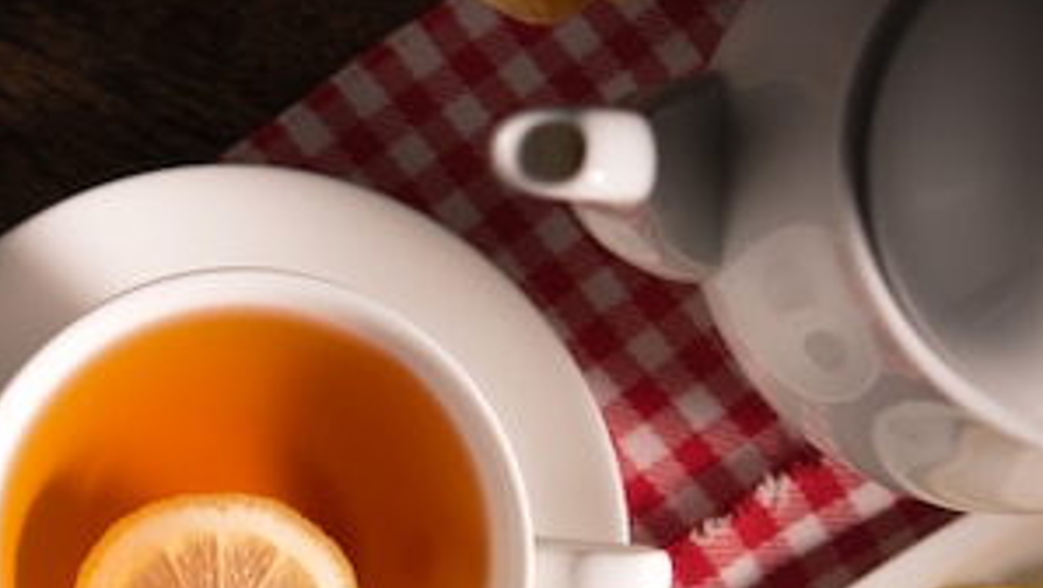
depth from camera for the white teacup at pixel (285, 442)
590 millimeters from the camera.

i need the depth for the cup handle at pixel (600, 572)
540 millimeters, roughly.

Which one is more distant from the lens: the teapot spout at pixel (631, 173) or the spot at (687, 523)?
It's the spot at (687, 523).

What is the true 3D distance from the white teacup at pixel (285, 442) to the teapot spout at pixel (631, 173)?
Approximately 130 millimeters.

